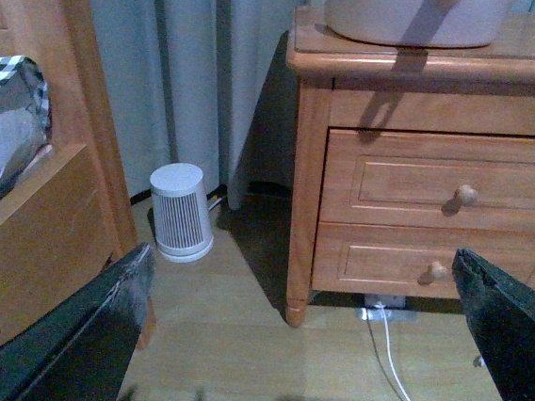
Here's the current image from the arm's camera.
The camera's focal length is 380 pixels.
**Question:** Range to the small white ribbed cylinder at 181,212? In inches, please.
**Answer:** 30.5 inches.

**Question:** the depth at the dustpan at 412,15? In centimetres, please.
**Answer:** 38.4 centimetres.

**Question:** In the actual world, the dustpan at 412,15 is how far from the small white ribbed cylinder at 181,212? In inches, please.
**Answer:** 22.1 inches.

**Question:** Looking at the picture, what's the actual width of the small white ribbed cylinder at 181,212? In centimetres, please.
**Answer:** 11.9 centimetres.

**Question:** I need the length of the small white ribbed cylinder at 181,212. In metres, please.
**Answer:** 0.220 metres.

